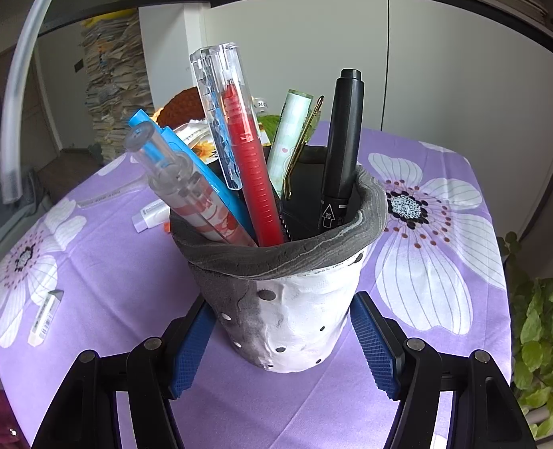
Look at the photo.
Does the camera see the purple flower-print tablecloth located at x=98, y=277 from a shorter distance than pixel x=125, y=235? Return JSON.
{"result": true}

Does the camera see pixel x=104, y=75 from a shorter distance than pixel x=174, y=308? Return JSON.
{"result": false}

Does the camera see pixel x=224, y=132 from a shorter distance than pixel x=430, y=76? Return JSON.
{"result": true}

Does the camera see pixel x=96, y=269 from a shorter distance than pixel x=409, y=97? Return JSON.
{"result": true}

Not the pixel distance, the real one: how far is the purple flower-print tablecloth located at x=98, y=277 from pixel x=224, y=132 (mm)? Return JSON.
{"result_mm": 189}

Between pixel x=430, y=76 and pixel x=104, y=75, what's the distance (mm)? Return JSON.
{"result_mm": 1418}

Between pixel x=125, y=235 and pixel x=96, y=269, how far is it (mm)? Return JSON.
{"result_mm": 48}

